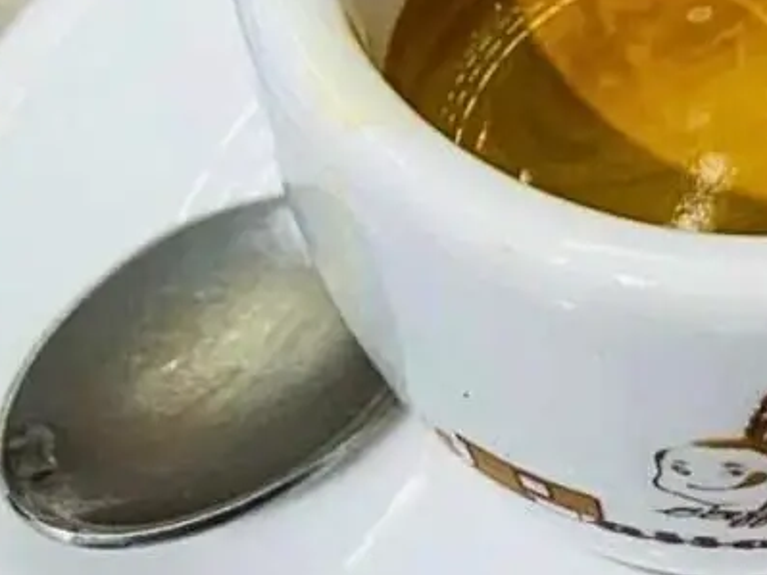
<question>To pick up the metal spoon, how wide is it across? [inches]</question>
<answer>1.0 inches</answer>
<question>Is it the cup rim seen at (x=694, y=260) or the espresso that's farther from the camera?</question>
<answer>The espresso</answer>
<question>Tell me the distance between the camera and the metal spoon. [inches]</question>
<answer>9.5 inches</answer>
